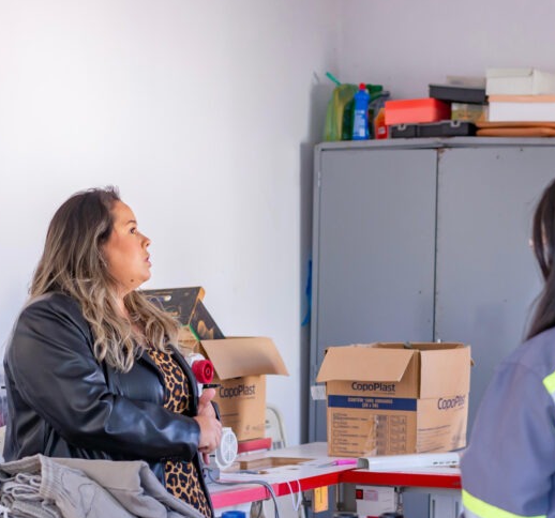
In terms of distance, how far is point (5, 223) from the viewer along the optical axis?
3.79 m

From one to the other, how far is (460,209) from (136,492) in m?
3.14

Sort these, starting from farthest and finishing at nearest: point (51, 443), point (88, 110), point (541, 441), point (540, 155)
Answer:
1. point (540, 155)
2. point (88, 110)
3. point (51, 443)
4. point (541, 441)

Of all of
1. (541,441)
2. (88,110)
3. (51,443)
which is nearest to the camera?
(541,441)

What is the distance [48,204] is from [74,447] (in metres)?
1.55

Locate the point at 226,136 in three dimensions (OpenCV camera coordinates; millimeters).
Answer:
(-221, -532, 5016)

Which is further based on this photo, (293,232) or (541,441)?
(293,232)

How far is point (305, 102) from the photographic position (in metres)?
5.62

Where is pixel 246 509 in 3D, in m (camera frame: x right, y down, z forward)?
(-0.09, 0.71, 3.26)

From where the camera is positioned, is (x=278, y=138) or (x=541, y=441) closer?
(x=541, y=441)

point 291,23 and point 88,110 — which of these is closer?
point 88,110

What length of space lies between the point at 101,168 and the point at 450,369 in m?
1.47

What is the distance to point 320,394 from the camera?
163 inches

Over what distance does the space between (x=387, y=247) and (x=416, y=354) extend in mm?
1583

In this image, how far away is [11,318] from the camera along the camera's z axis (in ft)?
12.5

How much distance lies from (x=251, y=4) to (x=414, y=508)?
2.37 m

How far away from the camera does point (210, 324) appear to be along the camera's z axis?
393cm

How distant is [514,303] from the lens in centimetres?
501

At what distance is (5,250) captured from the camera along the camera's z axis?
379 cm

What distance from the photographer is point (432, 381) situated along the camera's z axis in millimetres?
3762

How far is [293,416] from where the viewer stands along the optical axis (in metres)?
5.50

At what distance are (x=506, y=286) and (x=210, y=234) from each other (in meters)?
1.31

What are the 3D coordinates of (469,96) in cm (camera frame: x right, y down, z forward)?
(86, -73, 516)
